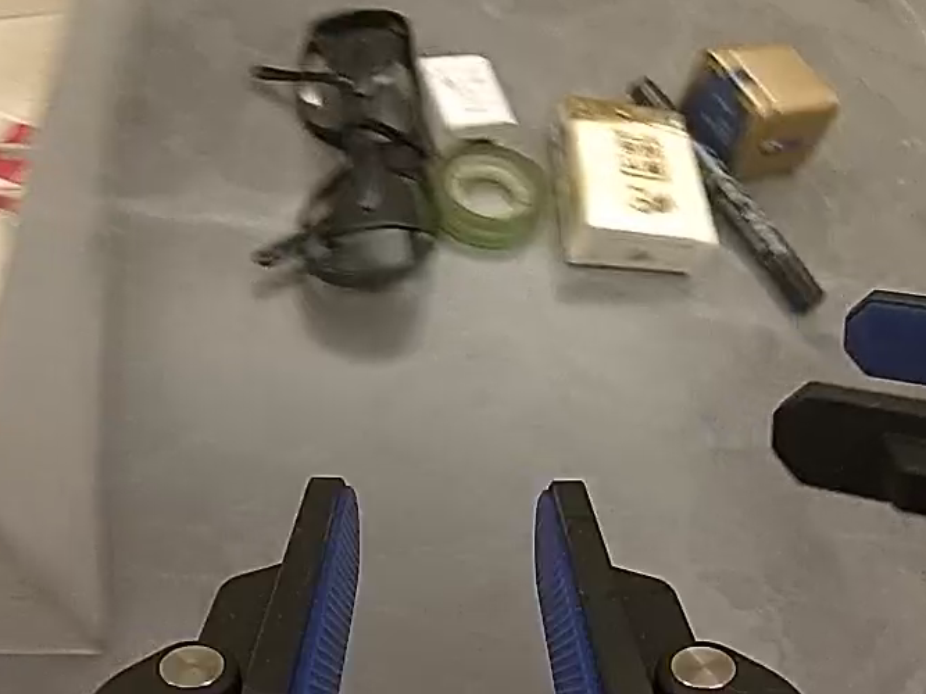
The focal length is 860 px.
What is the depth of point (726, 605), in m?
0.26
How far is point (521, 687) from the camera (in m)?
0.23
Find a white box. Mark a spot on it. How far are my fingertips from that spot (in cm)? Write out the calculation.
Where the fingertips would meet: pixel (441, 505), depth ≈ 13.1 cm
White box: pixel (632, 197), depth ≈ 32.3 cm
Ahead = object depth − fingertip depth = 32.3 − 13.1 = 19.2 cm
Right of the fingertips ≈ 7.3 cm
Down from the fingertips ≈ -6.8 cm
Distance = √(ahead² + right² + down²) = √(19.2² + 7.3² + (-6.8)²) = 21.6 cm
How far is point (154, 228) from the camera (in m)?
0.31
